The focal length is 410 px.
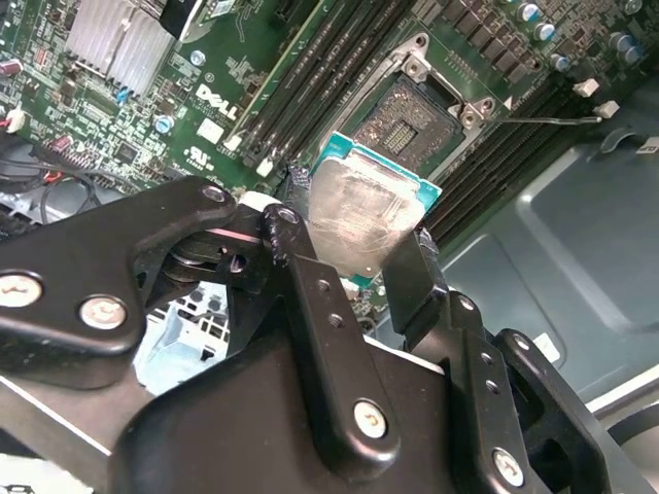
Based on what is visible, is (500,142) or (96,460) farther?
(500,142)

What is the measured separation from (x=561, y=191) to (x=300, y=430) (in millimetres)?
249

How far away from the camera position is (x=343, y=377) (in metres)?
0.07

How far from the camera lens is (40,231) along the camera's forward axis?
0.07 metres

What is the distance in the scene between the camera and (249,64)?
9.04 inches

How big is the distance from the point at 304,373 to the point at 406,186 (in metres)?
0.09

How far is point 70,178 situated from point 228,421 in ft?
0.87

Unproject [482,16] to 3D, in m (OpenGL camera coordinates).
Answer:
(0.082, 0.122, -0.215)

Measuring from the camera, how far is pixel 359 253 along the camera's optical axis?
15.4 cm

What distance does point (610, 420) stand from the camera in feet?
0.55

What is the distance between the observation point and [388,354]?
89mm

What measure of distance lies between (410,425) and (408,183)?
0.286 feet

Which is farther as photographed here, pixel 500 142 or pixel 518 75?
pixel 500 142

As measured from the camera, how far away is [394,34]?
22.1 centimetres

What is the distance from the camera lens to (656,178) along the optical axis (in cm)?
20.5

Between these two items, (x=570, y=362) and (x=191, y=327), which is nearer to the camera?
(x=570, y=362)

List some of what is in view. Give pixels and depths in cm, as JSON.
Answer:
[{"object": "cpu", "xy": [365, 211], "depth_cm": 14.4}]

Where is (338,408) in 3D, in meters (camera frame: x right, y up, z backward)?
(0.002, -0.024, -0.061)
